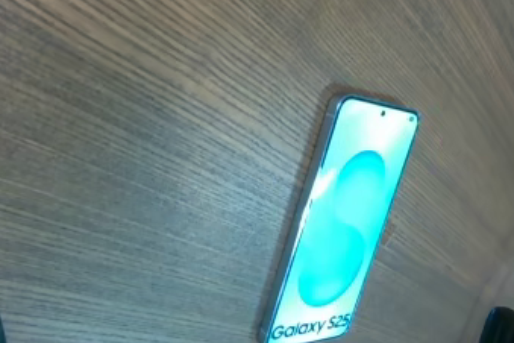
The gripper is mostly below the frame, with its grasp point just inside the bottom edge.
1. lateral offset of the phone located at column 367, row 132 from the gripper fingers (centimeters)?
Right: 6.2 cm.
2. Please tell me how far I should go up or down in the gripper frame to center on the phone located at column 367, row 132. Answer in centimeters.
Down: 2.9 cm.
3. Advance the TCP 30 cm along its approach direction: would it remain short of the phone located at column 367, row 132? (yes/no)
No.
